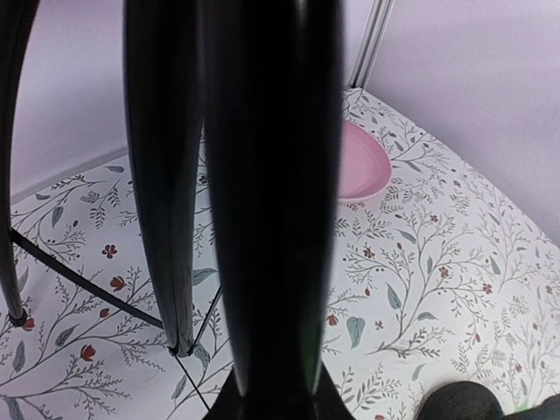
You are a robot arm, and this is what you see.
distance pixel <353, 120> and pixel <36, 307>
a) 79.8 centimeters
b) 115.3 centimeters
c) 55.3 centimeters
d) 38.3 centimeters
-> c
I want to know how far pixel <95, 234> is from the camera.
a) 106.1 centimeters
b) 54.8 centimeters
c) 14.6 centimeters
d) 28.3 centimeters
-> d
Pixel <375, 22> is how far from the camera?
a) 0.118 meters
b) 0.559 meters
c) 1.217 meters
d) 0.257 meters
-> b
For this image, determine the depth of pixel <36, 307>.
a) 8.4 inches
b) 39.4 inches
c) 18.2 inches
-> a
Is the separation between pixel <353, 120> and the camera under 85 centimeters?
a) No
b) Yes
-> b
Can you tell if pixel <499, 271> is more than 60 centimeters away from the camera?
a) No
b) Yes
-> a
